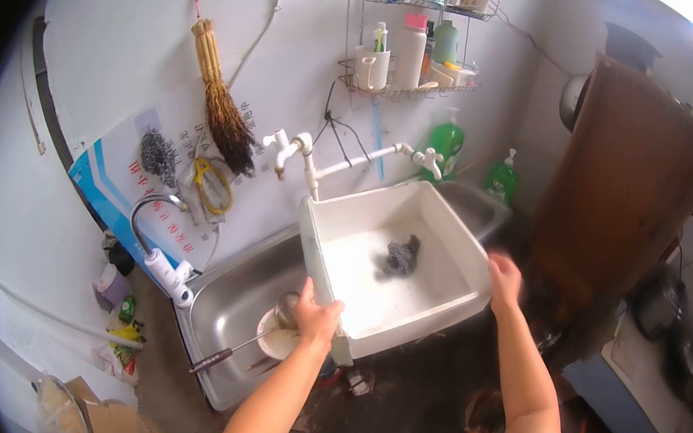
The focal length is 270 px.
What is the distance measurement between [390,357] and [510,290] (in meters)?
1.028

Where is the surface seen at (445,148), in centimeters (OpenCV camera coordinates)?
(34.4, -24.8, 88.6)

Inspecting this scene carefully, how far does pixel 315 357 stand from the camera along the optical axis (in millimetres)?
355

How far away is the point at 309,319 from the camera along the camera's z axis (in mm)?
378

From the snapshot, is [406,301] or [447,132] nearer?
[406,301]

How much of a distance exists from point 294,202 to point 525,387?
684 mm

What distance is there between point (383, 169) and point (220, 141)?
0.534 meters

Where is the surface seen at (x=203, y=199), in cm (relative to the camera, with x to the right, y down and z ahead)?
(-33.2, -4.6, 56.0)

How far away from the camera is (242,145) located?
51.6 centimetres

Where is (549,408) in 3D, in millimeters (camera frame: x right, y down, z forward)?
(287, 271, 225)

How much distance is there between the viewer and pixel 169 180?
460 mm

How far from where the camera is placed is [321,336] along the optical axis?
366 mm

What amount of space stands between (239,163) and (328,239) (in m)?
0.335

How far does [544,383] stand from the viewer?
0.844 feet

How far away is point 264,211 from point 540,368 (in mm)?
735

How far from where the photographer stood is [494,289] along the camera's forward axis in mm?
409

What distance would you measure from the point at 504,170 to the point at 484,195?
129mm

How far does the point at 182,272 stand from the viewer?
572mm

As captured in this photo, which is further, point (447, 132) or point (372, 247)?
point (447, 132)

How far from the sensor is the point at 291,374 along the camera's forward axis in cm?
33.1

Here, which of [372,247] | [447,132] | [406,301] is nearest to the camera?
[406,301]

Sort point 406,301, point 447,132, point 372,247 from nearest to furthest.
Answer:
point 406,301 < point 372,247 < point 447,132
